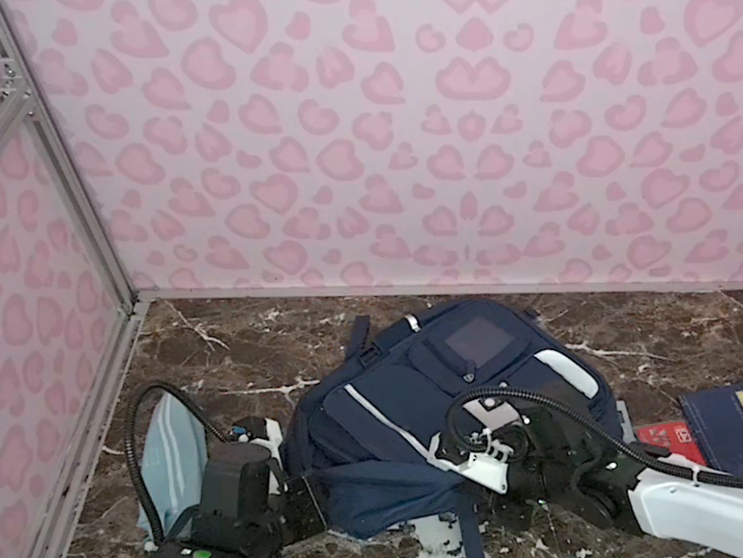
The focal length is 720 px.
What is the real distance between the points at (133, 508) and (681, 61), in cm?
94.9
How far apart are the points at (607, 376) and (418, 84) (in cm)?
51.4
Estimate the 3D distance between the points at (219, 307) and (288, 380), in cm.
21.9
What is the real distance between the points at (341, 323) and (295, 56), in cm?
41.9
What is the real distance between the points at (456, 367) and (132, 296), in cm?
60.2
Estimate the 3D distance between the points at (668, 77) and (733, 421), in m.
0.49
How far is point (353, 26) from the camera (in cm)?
93.3
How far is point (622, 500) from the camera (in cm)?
65.3
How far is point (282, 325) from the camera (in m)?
1.18
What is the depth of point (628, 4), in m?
0.91
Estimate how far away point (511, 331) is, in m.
1.11
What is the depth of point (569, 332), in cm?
117.8
